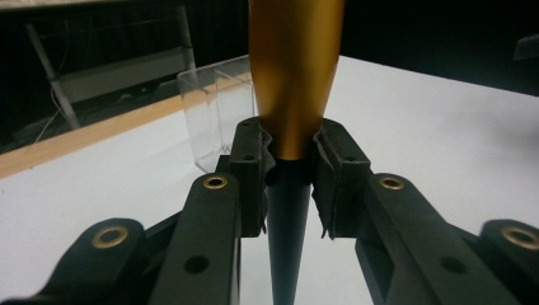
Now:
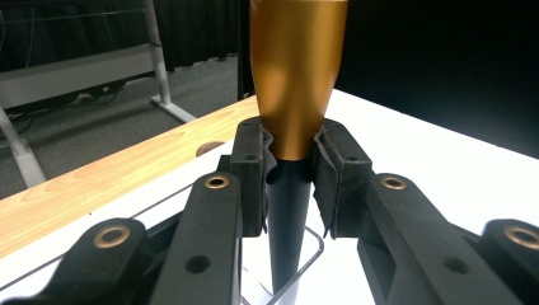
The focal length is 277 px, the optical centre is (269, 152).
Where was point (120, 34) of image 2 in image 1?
[155, 39]
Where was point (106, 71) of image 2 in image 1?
[145, 71]
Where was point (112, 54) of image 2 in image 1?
[150, 56]
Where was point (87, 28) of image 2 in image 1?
[129, 35]
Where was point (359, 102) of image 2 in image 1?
[351, 59]
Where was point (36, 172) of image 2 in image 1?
hidden
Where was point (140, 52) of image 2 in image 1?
[174, 54]
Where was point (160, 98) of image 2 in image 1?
hidden
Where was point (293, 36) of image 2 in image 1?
moved
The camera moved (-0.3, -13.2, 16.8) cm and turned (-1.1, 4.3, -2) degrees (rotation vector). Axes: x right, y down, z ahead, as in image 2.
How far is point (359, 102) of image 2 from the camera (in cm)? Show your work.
Same point in image 1: (351, 59)
Lens distortion: small
Corrected for the turn = (351, 59) rotated by (1.1, -4.3, 2) degrees = (333, 57)
Shift in y = 57 - 102 = -45 px
Pixels from centre = 57 - 152 = -95 px
Depth = (focal length * move down - pixels from centre * move ahead) / shift = (277 * (-13.2) - (-95) * 16.8) / (-45) = (-3656.4 - (-1596)) / (-45) = -2060.4 / (-45) = 45.8 cm
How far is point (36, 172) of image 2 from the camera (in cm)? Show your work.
Same point in image 1: hidden, so can't triangulate
Depth ≈ 119.0 cm
